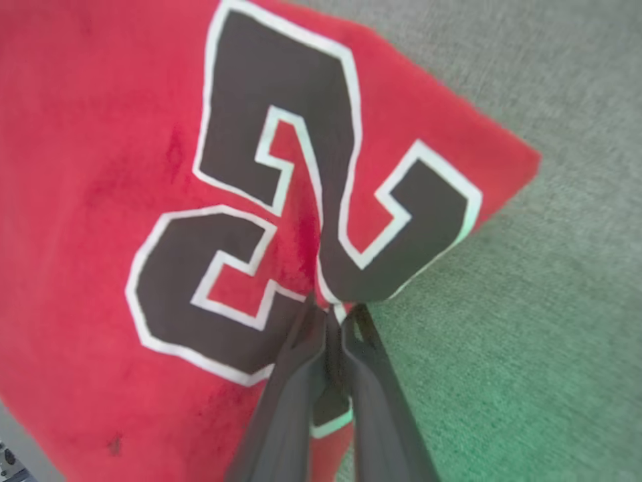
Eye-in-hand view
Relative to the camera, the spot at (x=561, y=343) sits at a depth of 84 millimetres.
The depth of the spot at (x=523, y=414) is 86 millimetres.
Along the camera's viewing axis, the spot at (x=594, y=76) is 83 millimetres out.
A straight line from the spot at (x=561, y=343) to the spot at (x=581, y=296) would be 13 millimetres long.
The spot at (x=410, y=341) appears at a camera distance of 94 millimetres.
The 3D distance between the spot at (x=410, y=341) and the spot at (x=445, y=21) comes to 93 millimetres.
